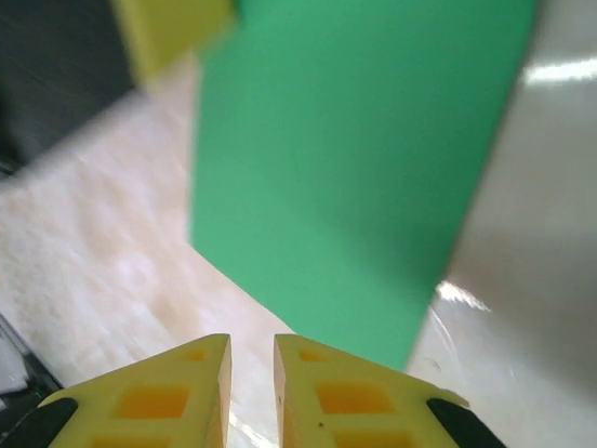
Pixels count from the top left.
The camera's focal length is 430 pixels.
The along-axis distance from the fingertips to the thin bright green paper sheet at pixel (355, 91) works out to 3.5 centimetres.
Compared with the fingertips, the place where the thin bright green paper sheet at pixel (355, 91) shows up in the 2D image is higher.
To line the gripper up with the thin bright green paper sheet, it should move 2.5 centimetres to the right and 5.0 centimetres up.
